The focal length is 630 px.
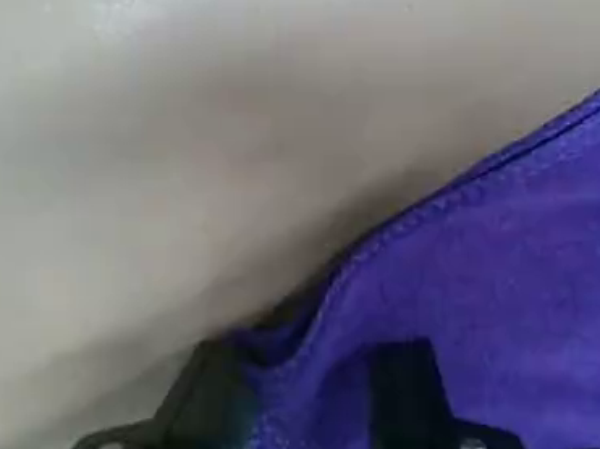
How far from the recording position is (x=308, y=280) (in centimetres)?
16.9

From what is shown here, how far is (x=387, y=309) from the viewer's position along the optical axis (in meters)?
0.169

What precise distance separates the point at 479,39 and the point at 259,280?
0.085 meters

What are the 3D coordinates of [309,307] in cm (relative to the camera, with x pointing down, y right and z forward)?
(2.2, 0.3, 16.9)

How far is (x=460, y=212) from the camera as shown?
163 millimetres

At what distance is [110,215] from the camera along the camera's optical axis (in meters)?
0.162

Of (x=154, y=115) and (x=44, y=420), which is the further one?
(x=44, y=420)

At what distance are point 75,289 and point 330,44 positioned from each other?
0.297ft

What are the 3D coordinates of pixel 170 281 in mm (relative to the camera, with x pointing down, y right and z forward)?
(15, -33, 168)

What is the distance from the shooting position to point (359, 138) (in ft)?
0.521

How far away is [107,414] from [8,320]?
3.6 centimetres

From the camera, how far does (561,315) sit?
0.173 metres

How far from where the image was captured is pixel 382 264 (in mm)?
166

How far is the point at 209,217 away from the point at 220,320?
2.9 cm

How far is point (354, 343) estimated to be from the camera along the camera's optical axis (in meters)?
0.172

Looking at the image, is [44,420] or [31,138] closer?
[31,138]

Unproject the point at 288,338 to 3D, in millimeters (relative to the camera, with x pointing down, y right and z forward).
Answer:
(30, -3, 170)

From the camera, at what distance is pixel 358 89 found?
15.5 cm

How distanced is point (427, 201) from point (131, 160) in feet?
0.249

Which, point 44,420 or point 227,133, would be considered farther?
point 44,420
